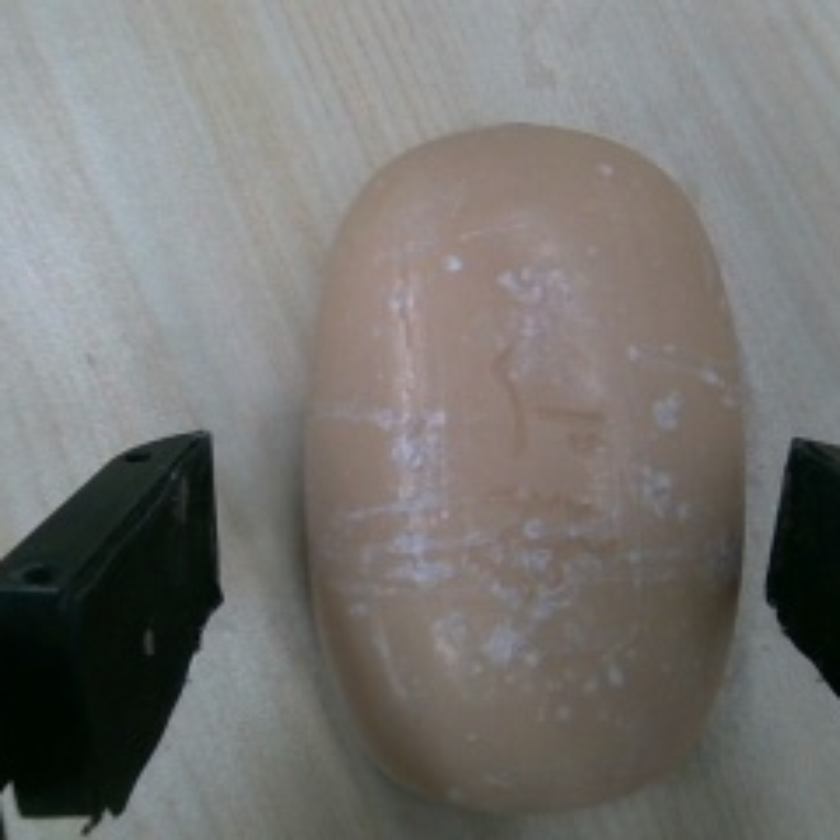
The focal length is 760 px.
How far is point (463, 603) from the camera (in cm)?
9.2
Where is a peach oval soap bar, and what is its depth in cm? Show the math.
Location: (526, 428)
Endpoints: (306, 469), (740, 469)
Apparent size = 740 - 306 = 434 px
Actual size ≈ 5.6 cm
Depth = focal length * actual size / apparent size = 760 * 5.6 / 434 = 9.8 cm
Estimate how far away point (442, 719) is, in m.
0.093
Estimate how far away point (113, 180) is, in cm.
11.8
